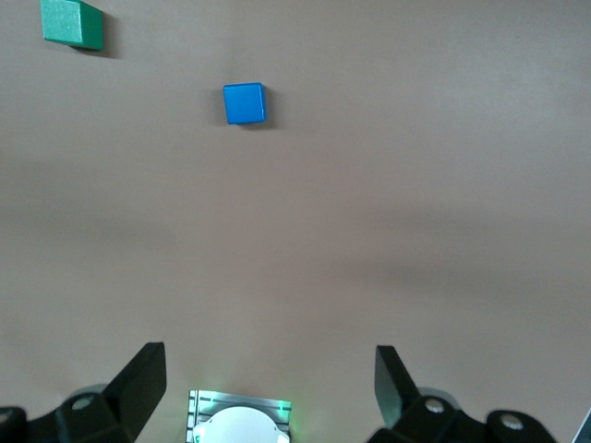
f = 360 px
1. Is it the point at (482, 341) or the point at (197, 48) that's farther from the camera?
the point at (482, 341)
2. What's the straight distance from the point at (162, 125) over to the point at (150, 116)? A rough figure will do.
19 millimeters
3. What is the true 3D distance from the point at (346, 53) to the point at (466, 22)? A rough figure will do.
167 millimeters
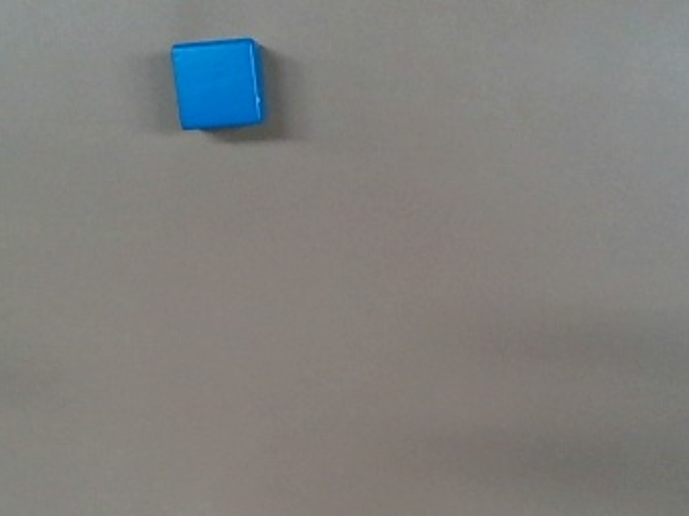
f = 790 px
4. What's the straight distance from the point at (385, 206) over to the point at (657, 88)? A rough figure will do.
196 millimeters
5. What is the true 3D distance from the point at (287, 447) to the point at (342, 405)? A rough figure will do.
54 millimeters
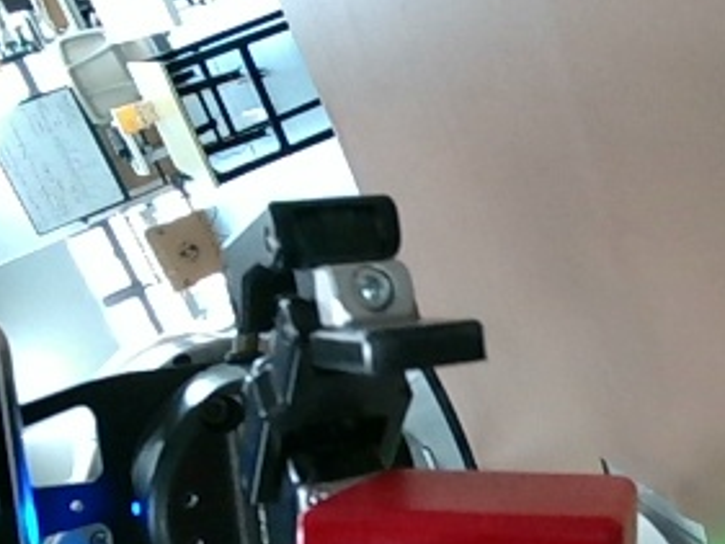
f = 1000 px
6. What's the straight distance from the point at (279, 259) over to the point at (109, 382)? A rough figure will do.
81 millimeters
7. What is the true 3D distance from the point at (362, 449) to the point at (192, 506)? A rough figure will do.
67 millimeters
